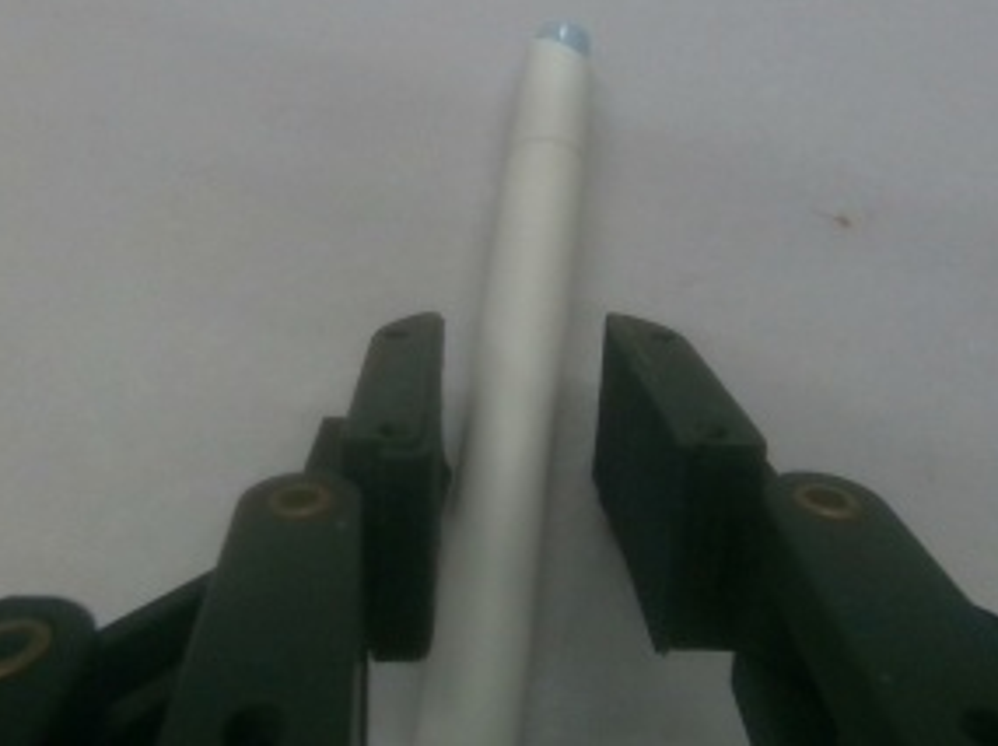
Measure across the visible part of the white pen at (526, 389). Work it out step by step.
Actual span ≈ 1.3 cm
Edge pixels: (469, 382), (559, 394)
Span in pixels = √((559 - 469)² + (394 - 382)²) = 91 px
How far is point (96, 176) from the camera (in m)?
0.131
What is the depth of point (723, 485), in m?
0.069
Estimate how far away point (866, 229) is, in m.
0.126
